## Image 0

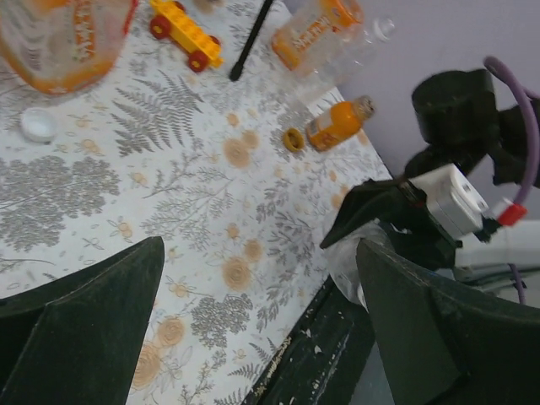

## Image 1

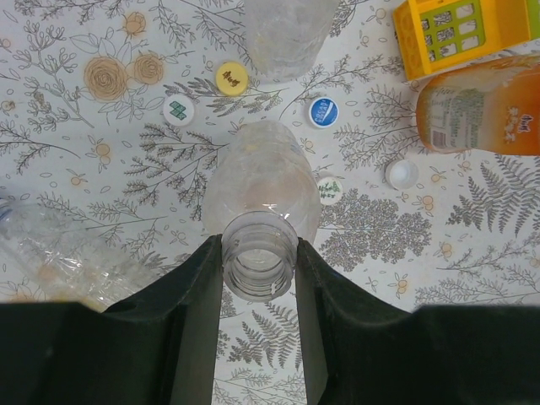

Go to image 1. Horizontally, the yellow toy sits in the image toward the right.
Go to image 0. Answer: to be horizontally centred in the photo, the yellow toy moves right.
